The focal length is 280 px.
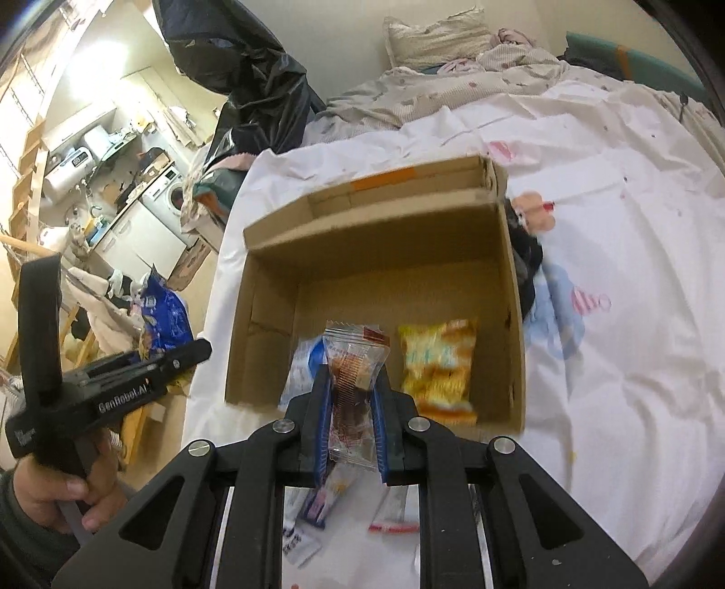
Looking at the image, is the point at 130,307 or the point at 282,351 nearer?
the point at 282,351

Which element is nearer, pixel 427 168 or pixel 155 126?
pixel 427 168

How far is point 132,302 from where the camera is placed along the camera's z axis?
174.1 centimetres

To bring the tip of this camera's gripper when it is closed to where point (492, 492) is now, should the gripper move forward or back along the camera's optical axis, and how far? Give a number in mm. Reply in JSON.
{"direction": "back", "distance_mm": 77}

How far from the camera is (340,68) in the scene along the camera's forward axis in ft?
3.68

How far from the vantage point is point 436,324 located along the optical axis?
290 millimetres

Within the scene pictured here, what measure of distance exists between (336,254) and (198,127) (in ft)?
11.26

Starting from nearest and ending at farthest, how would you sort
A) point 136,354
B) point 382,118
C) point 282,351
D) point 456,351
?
point 136,354 < point 456,351 < point 282,351 < point 382,118

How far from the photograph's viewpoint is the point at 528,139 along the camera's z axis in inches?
15.34

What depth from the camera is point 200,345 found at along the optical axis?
18.9 cm

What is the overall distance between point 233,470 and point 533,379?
0.892ft

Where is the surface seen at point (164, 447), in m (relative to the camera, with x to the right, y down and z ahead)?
(-0.981, 0.769, 1.071)

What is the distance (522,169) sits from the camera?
377 mm

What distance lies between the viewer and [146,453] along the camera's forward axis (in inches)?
43.36

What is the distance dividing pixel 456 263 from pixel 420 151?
0.40 metres

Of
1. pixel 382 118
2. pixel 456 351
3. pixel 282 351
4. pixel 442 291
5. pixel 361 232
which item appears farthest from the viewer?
pixel 382 118

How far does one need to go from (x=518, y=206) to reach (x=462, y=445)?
40.1 centimetres

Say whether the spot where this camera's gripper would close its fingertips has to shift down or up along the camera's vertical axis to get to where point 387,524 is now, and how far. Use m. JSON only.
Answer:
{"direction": "down", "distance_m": 0.164}

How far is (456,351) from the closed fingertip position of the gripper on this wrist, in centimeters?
14.3

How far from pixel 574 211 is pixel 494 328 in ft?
0.74

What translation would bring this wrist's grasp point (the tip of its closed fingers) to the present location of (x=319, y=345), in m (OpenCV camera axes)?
(-0.035, 0.010, 0.165)

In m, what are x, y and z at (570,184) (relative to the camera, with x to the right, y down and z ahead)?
(0.341, -0.182, 0.306)

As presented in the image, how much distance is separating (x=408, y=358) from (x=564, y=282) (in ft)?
0.68

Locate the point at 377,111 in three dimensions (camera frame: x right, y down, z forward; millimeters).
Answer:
(88, -636, 775)

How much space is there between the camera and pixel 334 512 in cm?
23.0

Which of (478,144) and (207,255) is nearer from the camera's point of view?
(478,144)

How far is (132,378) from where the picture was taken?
0.11 metres
